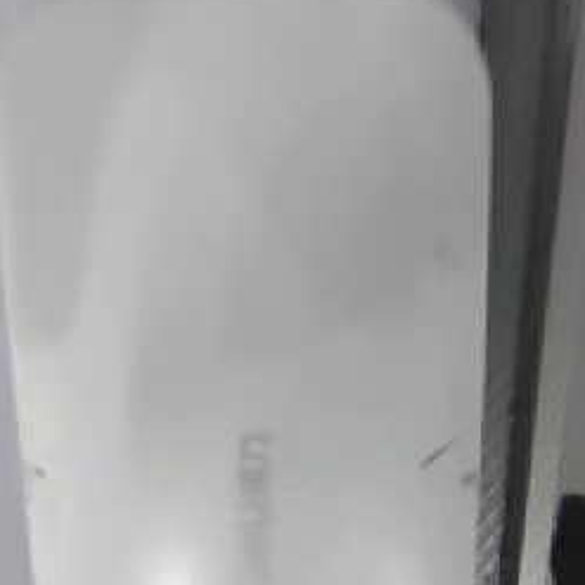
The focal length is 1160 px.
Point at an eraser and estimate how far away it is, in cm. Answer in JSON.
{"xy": [242, 408], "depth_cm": 14.7}
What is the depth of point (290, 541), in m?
0.154
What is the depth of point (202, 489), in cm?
15.1
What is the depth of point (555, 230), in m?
0.167
